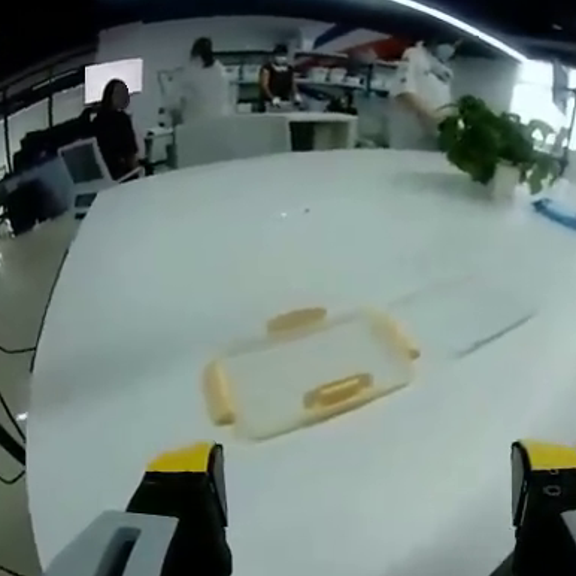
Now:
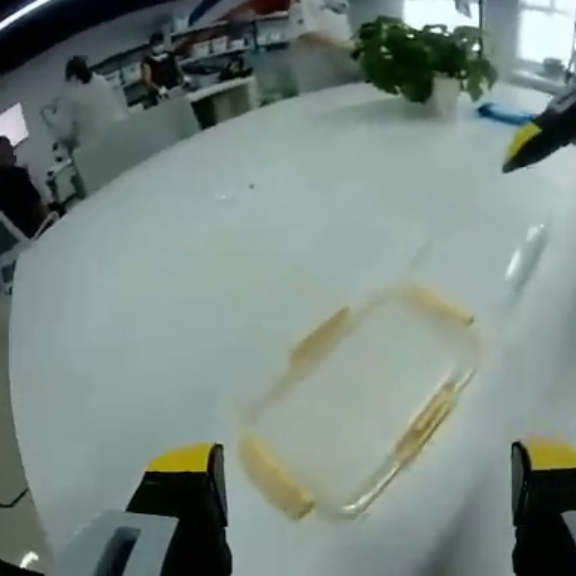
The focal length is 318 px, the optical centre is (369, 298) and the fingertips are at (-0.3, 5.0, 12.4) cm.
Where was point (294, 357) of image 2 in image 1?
[271, 328]
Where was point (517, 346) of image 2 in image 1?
[446, 385]
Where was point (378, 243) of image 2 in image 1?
[379, 280]
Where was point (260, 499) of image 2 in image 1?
[203, 403]
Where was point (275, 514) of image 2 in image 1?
[206, 416]
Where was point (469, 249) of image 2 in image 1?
[451, 307]
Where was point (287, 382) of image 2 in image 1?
[259, 344]
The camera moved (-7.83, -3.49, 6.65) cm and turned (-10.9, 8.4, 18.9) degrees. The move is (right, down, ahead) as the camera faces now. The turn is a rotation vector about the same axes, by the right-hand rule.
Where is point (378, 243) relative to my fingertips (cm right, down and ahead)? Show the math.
In image 1: (379, 280)
Lens distortion: small
Without the rotation = (379, 280) rotated by (10.9, -8.4, -18.9) degrees = (316, 224)
Parallax in x = 316 - 378 = -62 px
Pixels from centre = 316 - 369 = -53 px
Depth = (focal length · move right - pixels from centre · move ahead) / parallax = (318 · (-7.83) - (-53) · 6.65) / (-62) = (-2489.94 - (-352.45)) / (-62) = -2137.49 / (-62) = 34.5 cm
Right of the camera = (x - centre x) · depth / focal length = (378 - 369) · 34.5 / 318 = 1.0 cm
Down from the camera = (y - centre y) · depth / focal length = (243 - 298) · 34.5 / 318 = -6.0 cm
Offset = (right, down, depth) - fingertips = (1.0, -6.0, 34.5) - (-0.3, 5.0, 12.4) = (1.3, -11.0, 22.1) cm
Would the fingertips close on that exact spot? no
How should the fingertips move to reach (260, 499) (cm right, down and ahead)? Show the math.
In image 1: (203, 403)
Lens distortion: too large to triangulate
Depth by eye ≈ 16.9 cm
Right of the camera ≈ -7.2 cm
Down from the camera ≈ 13.2 cm
Offset = (right, down, depth) - fingertips = (-7.2, 13.2, 16.9) - (-0.3, 5.0, 12.4) = (-6.9, 8.2, 4.5) cm
Would the fingertips close on that exact spot? no
